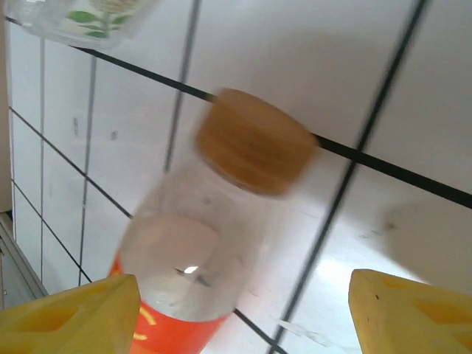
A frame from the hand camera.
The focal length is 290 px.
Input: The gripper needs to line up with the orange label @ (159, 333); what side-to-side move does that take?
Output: left by 31 mm
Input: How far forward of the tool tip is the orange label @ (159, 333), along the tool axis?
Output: about 5 mm
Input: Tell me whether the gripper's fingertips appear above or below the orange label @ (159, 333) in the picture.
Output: above
